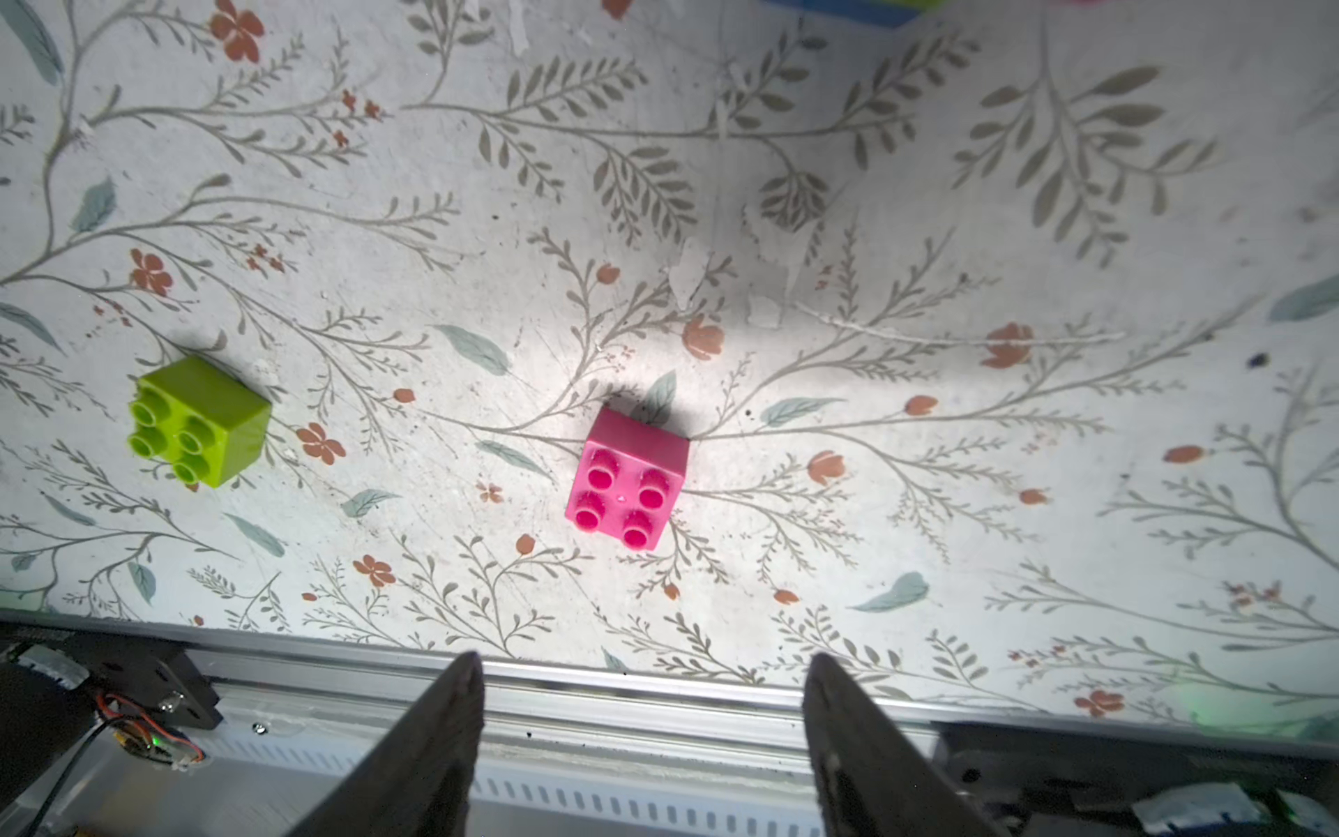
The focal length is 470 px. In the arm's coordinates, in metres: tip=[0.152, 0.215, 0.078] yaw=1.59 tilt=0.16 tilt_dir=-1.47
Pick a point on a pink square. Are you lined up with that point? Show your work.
Pink square: pixel (634, 457)
Where the gripper would land: (683, 501)
Offset right in the image ≈ -0.016 m
Offset up in the image ≈ 0.013 m
Image right, in the arm's axes = (cos(yaw), sin(yaw)) = (cos(1.59), sin(1.59)) = (-0.019, 1.000)
Image up, in the arm's axes = (-sin(yaw), cos(yaw)) = (-1.000, -0.019)
Move = offset right × image right + offset up × image up = -0.016 × (-0.019, 1.000) + 0.013 × (-1.000, -0.019) = (-0.013, -0.016) m
Goal = tip + move = (0.152, 0.215) + (-0.013, -0.016) = (0.139, 0.199) m
Length of the move = √((-0.013)² + (-0.016)²) = 0.021 m
Lined up (within 0.02 m)? 0.021 ≥ 0.02, so no
